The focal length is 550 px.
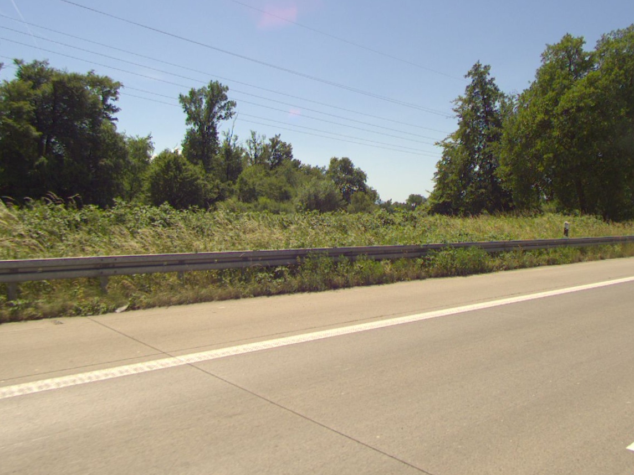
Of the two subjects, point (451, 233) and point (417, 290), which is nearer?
point (417, 290)

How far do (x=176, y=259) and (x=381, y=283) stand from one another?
4277 millimetres

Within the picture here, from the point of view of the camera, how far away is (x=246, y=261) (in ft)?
34.2

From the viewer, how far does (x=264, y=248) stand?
1070 centimetres

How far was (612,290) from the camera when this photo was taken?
10.6 m

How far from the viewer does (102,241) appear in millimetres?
10990

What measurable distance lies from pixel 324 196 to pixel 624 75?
49.4 m

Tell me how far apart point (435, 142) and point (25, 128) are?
180ft

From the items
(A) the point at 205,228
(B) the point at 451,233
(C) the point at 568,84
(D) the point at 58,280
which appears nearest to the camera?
(D) the point at 58,280

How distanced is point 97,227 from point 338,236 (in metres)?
5.42

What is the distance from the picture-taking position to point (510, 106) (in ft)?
149

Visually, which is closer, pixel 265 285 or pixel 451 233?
pixel 265 285

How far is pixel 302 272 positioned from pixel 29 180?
248ft

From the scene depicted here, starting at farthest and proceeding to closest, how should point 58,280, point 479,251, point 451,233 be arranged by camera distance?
1. point 451,233
2. point 479,251
3. point 58,280

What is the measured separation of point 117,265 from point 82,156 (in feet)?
251

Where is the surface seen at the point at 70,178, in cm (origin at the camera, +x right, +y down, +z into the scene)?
(-3424, -792, 7560)

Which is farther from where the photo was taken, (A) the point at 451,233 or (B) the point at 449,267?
(A) the point at 451,233

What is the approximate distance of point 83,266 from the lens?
847 centimetres

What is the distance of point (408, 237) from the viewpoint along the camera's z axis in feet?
47.5

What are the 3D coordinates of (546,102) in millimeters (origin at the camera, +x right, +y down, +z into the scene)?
(17107, -9724, 40857)

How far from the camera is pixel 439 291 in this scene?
10323mm

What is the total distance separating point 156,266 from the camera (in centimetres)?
924

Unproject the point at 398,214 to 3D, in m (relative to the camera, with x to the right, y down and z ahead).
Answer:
(2.69, -0.75, 18.34)
